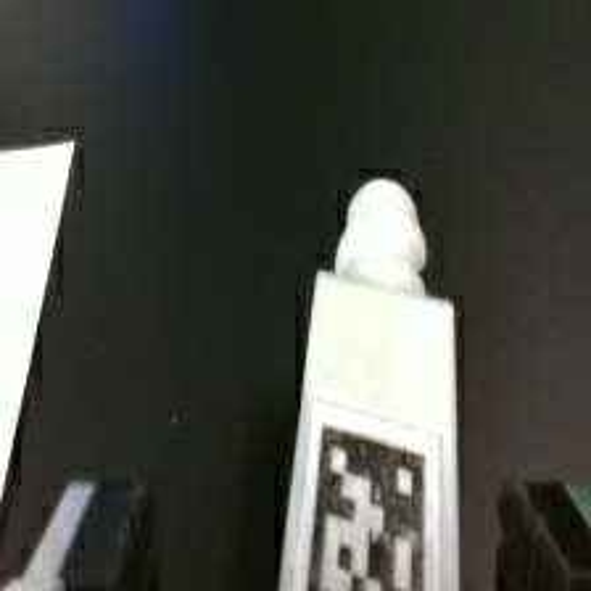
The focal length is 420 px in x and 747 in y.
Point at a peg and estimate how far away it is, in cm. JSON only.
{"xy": [386, 233], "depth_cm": 10.6}
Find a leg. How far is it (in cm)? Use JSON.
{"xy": [378, 397], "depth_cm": 8.5}
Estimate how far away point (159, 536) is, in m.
0.106
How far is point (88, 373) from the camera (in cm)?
12.4
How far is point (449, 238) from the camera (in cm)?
14.1
